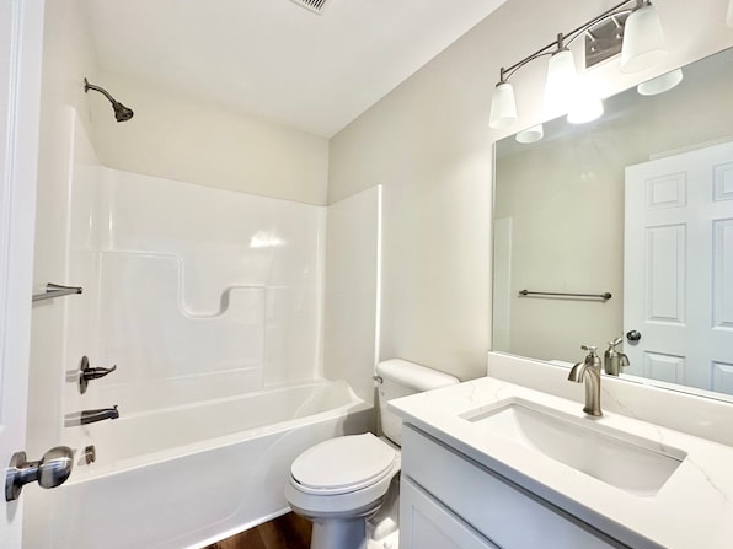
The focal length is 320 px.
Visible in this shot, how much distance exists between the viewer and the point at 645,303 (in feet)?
3.20

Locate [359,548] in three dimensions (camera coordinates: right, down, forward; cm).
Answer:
(-3, 111, 128)

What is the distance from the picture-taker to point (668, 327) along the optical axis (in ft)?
3.04

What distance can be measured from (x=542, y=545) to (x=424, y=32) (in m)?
1.92

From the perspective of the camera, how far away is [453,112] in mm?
1583

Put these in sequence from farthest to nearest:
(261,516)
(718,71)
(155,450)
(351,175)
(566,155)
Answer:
(351,175) > (155,450) > (261,516) > (566,155) > (718,71)

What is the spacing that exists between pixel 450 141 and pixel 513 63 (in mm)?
392

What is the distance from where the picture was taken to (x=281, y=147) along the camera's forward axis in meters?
2.47

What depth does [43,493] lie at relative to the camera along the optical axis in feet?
3.33

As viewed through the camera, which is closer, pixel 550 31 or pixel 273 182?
pixel 550 31

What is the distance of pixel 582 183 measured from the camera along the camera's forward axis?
1151mm

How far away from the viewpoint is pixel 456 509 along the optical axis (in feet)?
2.59

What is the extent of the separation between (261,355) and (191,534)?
106 cm

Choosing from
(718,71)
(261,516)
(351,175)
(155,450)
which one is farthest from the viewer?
(351,175)

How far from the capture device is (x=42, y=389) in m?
1.01

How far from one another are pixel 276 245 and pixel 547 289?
183cm

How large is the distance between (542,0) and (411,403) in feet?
5.11

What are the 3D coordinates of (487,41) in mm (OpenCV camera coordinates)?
(539, -1036, 1422)

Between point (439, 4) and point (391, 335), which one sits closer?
point (439, 4)

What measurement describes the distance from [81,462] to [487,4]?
258cm

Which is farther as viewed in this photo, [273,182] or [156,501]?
[273,182]

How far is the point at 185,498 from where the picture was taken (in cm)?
141

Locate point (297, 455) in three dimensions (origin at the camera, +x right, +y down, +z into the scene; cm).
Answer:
(-36, 95, 168)
